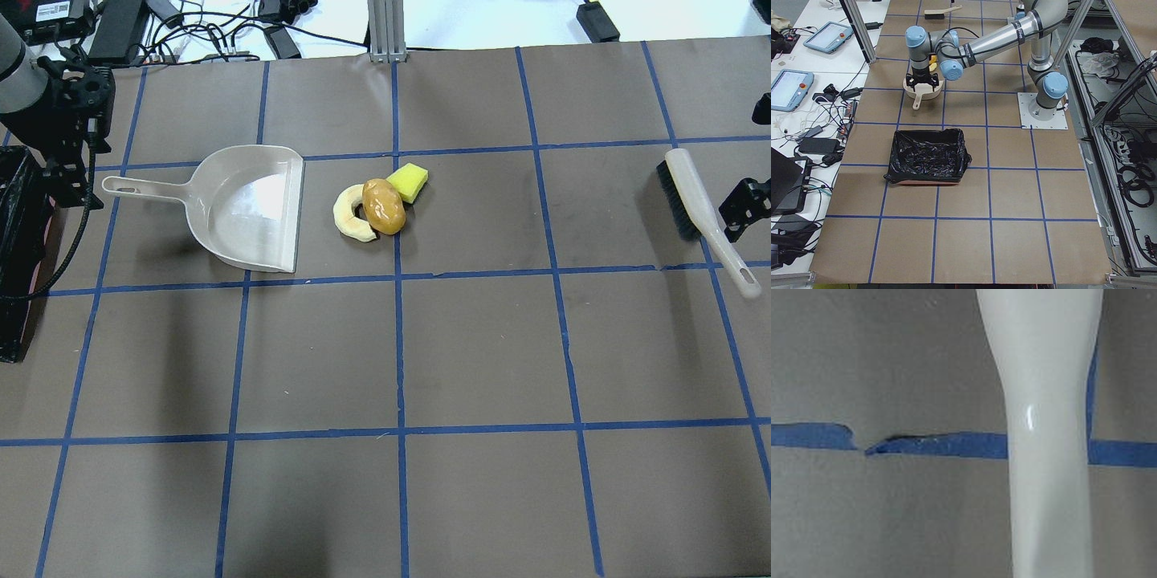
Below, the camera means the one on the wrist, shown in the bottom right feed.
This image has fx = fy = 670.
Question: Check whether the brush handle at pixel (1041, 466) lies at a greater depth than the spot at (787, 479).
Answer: no

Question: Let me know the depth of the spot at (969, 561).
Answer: Depth: 267 mm.

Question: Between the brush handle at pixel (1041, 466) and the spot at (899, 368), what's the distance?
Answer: Close to 84 mm.

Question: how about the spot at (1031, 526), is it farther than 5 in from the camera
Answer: yes

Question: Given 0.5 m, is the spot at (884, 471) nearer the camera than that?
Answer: yes

